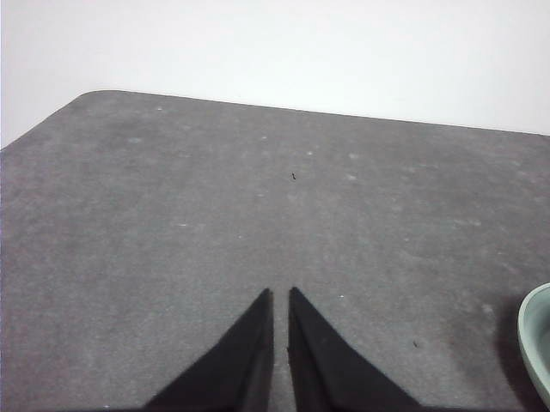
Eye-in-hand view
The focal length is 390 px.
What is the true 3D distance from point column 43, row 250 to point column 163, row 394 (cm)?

29.8 cm

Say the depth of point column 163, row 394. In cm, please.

7.1 cm

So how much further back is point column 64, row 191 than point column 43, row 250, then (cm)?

7.6 cm

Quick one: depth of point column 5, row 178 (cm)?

40.0 cm

